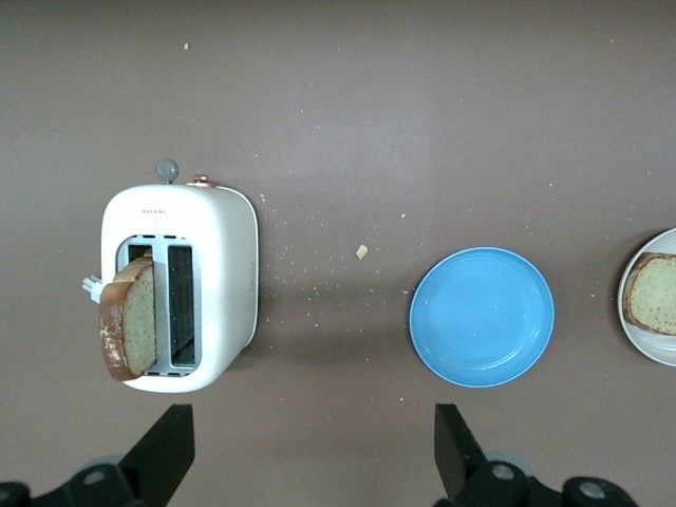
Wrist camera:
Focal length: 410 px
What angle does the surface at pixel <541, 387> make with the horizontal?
0°
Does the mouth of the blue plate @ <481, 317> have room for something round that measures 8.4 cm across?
Yes
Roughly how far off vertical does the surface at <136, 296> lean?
4°
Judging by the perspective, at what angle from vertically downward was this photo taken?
7°
